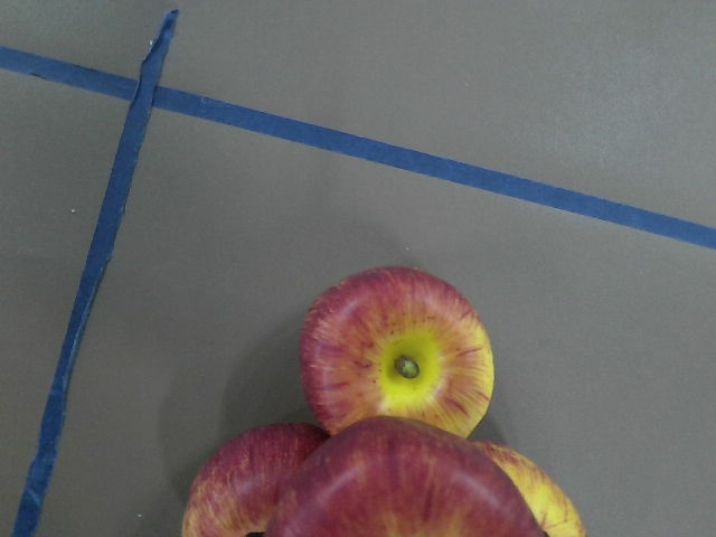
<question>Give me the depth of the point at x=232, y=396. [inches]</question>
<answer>9 inches.</answer>
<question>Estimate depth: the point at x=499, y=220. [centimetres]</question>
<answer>23 centimetres.</answer>
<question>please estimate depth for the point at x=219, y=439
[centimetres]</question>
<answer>22 centimetres.</answer>
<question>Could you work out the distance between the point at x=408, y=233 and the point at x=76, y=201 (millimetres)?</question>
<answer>146 millimetres.</answer>
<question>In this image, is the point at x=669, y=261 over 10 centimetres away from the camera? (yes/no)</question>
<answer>Yes.</answer>
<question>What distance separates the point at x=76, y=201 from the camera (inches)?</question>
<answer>9 inches.</answer>
